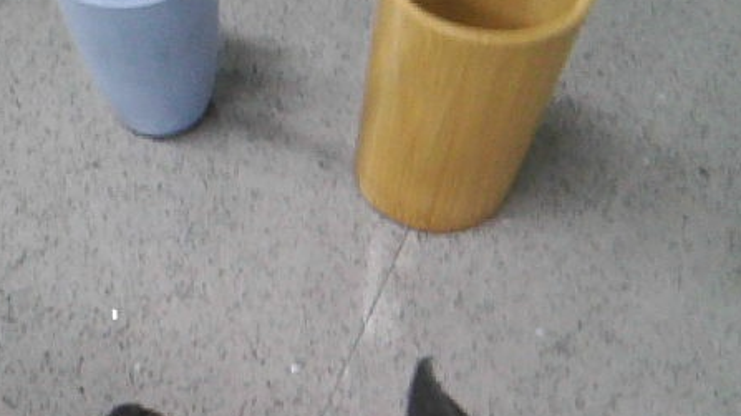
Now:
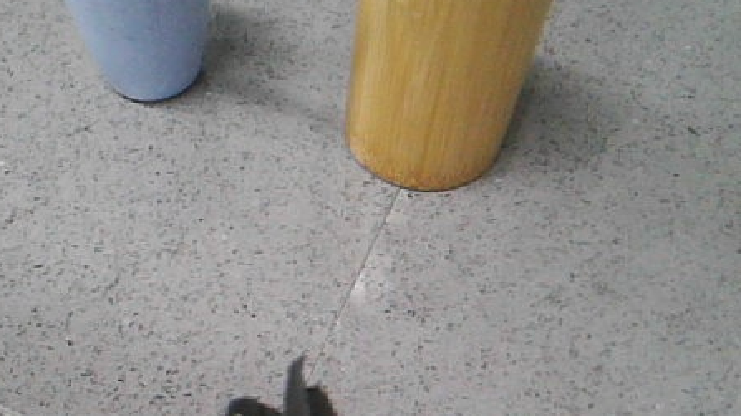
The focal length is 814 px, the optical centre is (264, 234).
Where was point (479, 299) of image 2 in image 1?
[487, 347]
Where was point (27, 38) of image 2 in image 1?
[35, 67]
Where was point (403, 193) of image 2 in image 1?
[412, 234]
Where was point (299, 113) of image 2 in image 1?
[308, 149]
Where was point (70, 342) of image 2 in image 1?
[82, 388]
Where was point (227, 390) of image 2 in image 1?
out of view
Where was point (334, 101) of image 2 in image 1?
[343, 137]
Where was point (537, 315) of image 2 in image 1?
[545, 364]
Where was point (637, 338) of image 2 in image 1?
[643, 390]
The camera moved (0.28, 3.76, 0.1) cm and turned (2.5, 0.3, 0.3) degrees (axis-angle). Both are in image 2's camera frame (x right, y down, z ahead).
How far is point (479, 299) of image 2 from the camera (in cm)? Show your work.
Same point in image 1: (487, 347)
Lens distortion: small
With the camera's turn undone = (487, 347) rotated by (-2.5, -0.3, -0.3) degrees = (485, 382)
Parallax in y = 382 − 299 = 83 px
Pixels from centre = 382 − 234 = 148 px
Depth = (focal length × move down − pixels from centre × move ahead) ÷ parallax = (814 × 3.76 − 148 × 0.1) ÷ 83 = (3060.64 − 14.8) ÷ 83 = 3045.84 ÷ 83 = 36.7 cm
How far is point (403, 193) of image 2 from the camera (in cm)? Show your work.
Same point in image 1: (412, 234)
Lens distortion: small
With the camera's turn undone = (412, 234) rotated by (-2.5, -0.3, -0.3) degrees = (408, 269)
Parallax in y = 269 − 193 = 76 px
Pixels from centre = 269 − 234 = 35 px
Depth = (focal length × move down − pixels from centre × move ahead) ÷ parallax = (814 × 3.76 − 35 × 0.1) ÷ 76 = (3060.64 − 3.5) ÷ 76 = 3057.14 ÷ 76 = 40.2 cm
